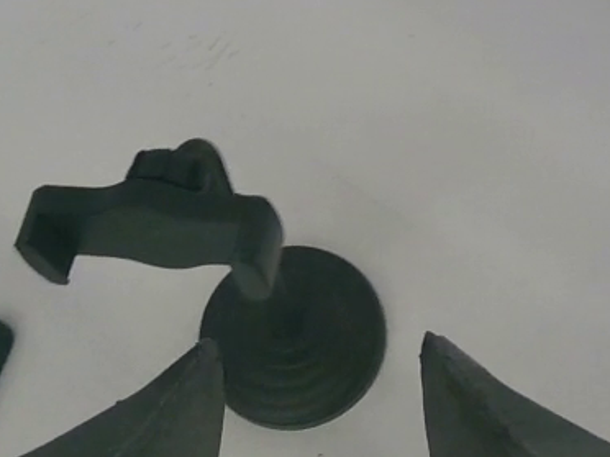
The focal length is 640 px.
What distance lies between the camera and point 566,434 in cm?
8.6

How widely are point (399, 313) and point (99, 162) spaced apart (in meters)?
0.25

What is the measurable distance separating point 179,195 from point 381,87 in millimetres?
306

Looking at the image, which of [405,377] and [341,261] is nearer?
[405,377]

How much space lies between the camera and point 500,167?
421 mm

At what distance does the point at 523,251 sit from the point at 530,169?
0.06m

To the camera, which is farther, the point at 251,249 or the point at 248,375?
the point at 248,375

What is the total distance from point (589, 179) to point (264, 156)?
21.7 centimetres

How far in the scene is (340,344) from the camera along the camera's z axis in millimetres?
366

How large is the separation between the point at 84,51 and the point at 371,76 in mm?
238

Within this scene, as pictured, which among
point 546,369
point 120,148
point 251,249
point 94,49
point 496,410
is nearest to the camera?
point 496,410

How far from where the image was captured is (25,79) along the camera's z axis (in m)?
0.53

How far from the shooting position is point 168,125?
48.4 cm

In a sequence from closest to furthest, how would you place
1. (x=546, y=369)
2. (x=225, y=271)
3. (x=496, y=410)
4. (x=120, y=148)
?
(x=496, y=410)
(x=546, y=369)
(x=225, y=271)
(x=120, y=148)

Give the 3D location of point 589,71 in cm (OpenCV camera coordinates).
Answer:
(19.9, -11.0, 44.9)

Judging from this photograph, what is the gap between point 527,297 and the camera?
375 mm

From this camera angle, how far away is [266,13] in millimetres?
525

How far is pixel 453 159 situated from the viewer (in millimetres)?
431

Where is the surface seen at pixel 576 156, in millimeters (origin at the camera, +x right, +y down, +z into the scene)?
(178, -47, 416)

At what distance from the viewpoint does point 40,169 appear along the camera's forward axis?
1.584ft

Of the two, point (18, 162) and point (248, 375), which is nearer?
point (248, 375)

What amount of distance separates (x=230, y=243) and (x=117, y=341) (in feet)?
0.79

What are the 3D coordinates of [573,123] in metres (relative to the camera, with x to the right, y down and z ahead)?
(0.181, -0.070, 0.429)
